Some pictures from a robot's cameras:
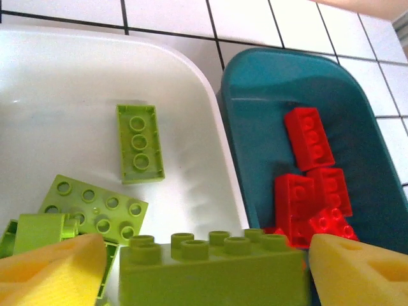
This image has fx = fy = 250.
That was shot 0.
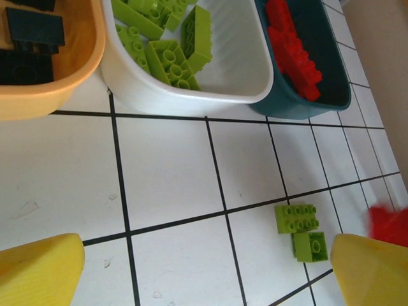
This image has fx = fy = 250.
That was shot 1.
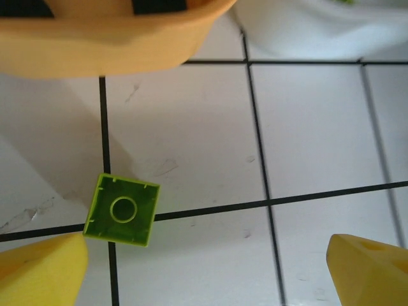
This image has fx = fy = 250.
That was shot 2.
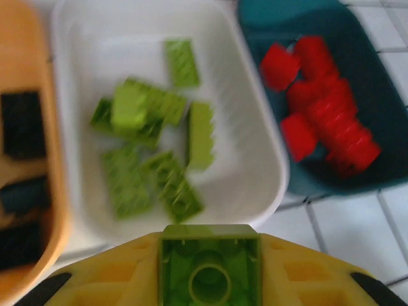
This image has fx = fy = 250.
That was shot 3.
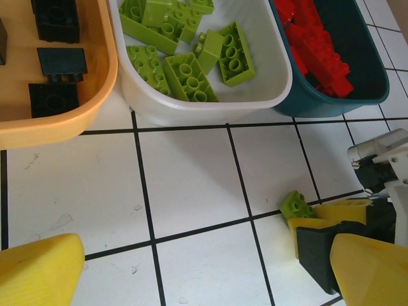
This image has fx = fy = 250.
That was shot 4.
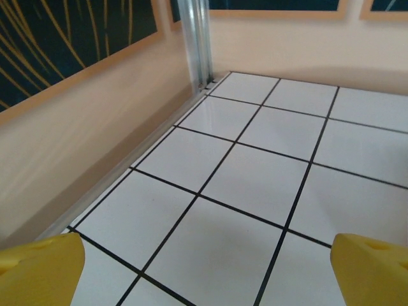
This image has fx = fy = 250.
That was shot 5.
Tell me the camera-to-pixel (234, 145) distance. It's about 13.5 inches away.
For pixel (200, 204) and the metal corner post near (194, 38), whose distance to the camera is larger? The metal corner post near (194, 38) is more distant.
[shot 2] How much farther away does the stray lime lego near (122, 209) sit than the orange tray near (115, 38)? Close to 1.1 inches.
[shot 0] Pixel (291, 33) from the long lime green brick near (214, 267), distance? 13.8 inches or so.
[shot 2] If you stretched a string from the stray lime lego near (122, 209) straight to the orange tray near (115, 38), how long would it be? ~3.2 inches
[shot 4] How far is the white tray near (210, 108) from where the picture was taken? Estimated at 7.6 inches.
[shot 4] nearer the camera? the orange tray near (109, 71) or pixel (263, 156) Pretty sure it's the orange tray near (109, 71).
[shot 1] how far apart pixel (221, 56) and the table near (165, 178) They're about 6.5 inches apart.
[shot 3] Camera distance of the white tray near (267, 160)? 8.6 inches or so.
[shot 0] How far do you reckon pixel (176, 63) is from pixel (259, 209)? I'd say 5.8 inches.
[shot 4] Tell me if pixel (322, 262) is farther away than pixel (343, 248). yep
